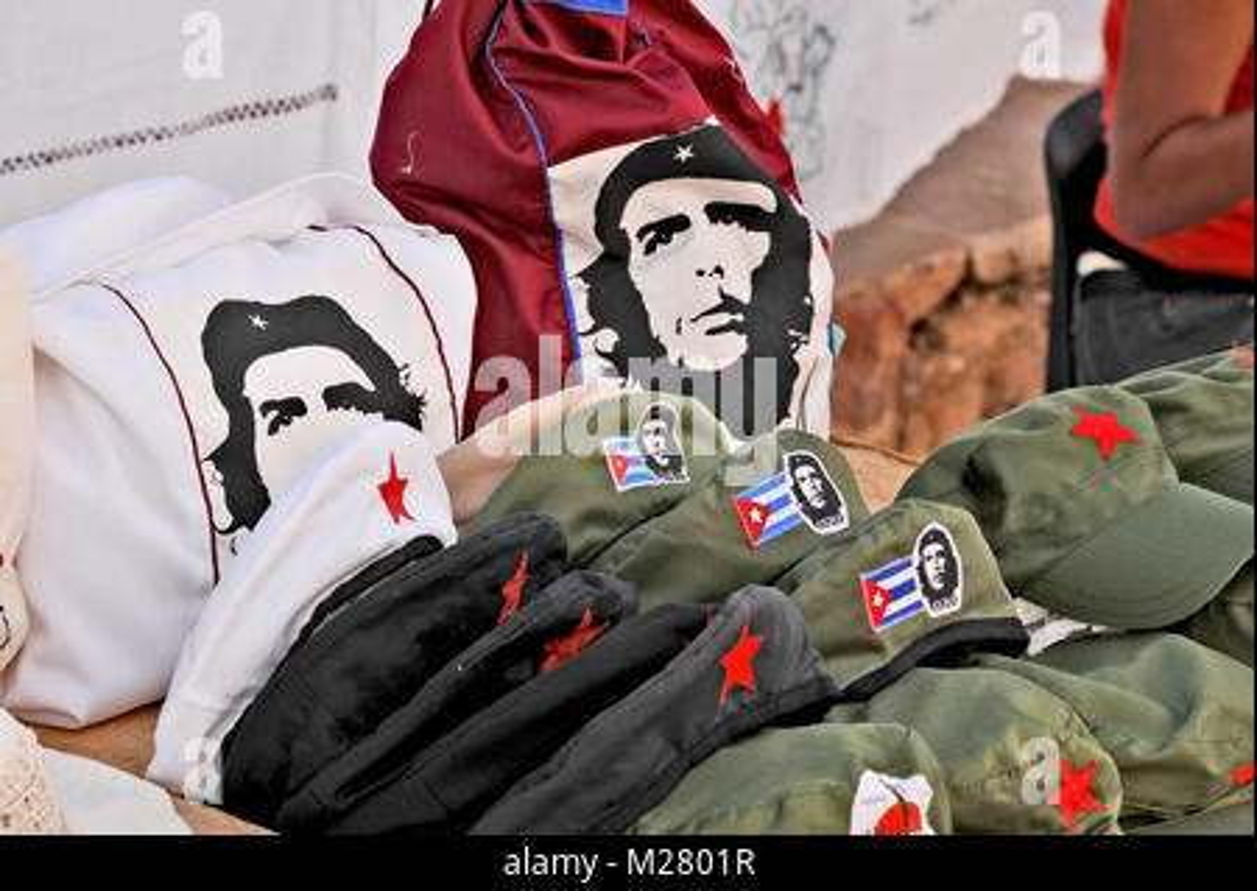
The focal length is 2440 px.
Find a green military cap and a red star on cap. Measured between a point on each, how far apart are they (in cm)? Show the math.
Green military cap: pixel (811, 786), depth: about 136.7 cm
Red star on cap: pixel (741, 660), depth: about 144.0 cm
Offset in the image plane: about 7.3 cm
Depth offset = 144.0 - 136.7 = 7.3 cm
Distance = sqrt(offset in the image plane^2 + depth offset^2) = sqrt(7.3^2 + 7.3^2) = 10.3 cm
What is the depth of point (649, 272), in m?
2.060
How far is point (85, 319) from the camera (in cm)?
174.5
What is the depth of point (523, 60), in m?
2.036
